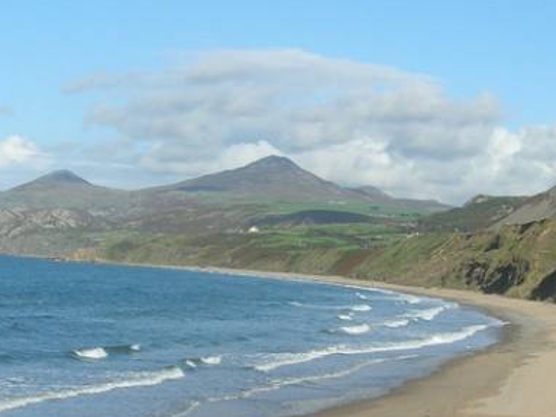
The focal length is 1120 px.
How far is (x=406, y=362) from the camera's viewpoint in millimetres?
39379

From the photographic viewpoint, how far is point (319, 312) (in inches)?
2940

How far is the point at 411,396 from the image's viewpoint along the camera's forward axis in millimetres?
29452

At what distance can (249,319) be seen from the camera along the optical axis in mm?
63610

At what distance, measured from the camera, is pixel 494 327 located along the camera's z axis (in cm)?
5891

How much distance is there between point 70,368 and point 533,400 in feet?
50.6

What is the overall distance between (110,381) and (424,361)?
1233cm

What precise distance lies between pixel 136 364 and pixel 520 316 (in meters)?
36.2

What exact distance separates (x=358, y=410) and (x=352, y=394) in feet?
11.4

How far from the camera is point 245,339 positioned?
49.3 meters

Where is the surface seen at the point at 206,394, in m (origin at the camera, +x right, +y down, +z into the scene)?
(-1.90, 4.98, 30.05)

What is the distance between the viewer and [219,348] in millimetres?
44688

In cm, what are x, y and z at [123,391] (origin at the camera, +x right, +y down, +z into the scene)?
(-413, 493, 3038)

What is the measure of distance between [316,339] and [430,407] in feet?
79.4

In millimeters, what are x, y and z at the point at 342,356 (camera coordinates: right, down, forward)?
(2434, 5590, 42057)

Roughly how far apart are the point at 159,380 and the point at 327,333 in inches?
860

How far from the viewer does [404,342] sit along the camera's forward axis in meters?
49.6

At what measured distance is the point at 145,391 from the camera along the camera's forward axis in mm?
30566
